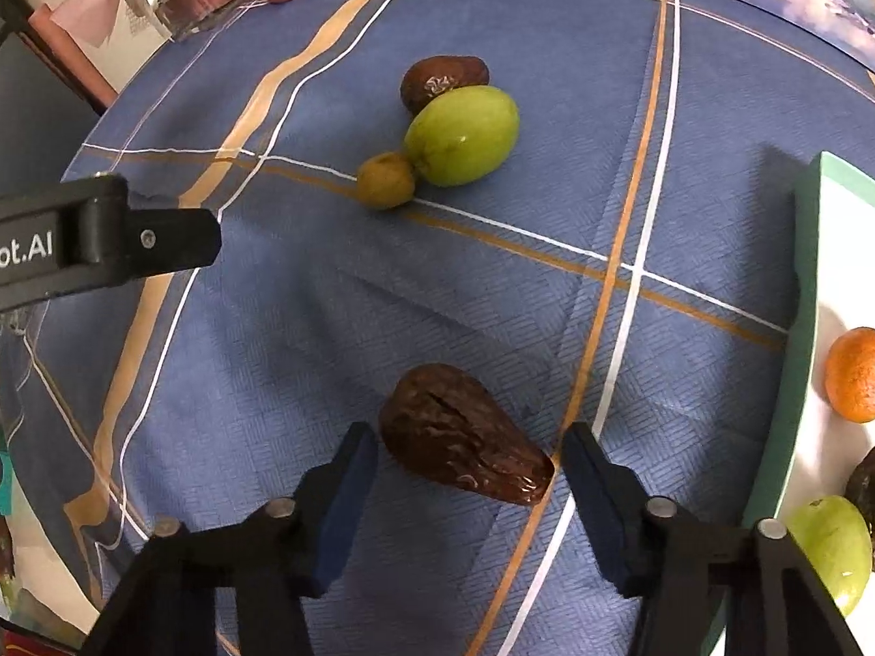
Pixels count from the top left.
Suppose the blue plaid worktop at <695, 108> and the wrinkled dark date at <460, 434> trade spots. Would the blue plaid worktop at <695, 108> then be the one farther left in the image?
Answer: Yes
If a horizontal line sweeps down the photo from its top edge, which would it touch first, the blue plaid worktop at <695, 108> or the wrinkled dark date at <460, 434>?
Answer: The blue plaid worktop
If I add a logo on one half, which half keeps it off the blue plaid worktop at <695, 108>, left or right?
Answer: Left
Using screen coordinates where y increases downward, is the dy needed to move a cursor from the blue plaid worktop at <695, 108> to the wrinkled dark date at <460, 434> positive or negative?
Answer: Positive
